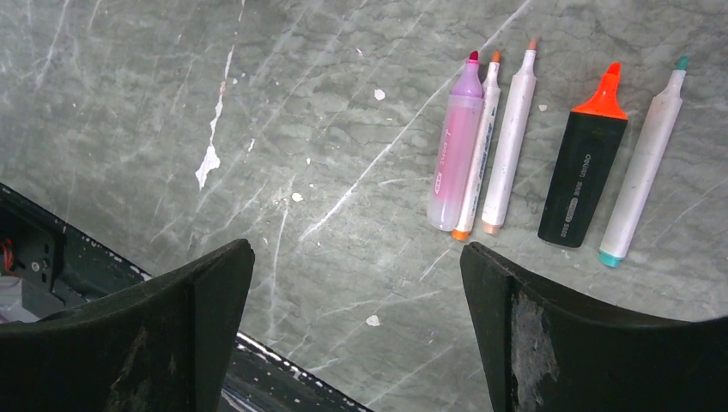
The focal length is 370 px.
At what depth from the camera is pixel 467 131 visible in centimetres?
20.9

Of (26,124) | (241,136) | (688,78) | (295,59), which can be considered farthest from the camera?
(26,124)

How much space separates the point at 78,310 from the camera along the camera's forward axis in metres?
0.09

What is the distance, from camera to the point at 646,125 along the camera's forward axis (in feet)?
0.63

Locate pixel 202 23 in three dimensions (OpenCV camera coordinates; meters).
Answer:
(-0.124, -0.133, 0.272)

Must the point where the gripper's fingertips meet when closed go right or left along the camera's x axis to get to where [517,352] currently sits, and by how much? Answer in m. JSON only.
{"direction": "right", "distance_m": 0.043}

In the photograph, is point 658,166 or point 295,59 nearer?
point 658,166

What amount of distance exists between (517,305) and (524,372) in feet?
0.05

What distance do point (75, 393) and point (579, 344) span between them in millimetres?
87

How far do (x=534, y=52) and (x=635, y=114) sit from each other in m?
0.06

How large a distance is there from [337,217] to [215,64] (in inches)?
5.73

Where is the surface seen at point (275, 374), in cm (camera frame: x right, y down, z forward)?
(-8.1, 14.4, 31.4)

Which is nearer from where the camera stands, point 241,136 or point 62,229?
point 241,136

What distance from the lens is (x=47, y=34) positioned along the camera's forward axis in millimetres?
324

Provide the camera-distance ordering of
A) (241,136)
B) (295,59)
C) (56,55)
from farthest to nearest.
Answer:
(56,55)
(241,136)
(295,59)

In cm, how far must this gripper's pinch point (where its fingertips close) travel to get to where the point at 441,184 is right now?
9.1

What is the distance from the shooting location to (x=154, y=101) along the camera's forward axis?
0.983 ft

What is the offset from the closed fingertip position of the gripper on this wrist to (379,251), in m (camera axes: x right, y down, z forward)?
(0.012, 0.015, 0.112)

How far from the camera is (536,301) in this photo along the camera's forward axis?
8.3cm

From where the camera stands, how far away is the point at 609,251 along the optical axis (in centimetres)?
20.5

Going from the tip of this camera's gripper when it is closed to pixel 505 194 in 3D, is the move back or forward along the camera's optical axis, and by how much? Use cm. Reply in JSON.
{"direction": "forward", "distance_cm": 6.9}

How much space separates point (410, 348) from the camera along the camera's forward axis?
26.8 centimetres

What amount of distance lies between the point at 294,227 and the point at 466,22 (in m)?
0.18

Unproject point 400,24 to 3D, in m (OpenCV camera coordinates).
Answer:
(0.018, -0.110, 0.227)

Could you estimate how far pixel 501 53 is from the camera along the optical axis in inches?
8.36

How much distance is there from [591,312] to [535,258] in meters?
0.16

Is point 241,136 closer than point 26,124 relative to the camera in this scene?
Yes
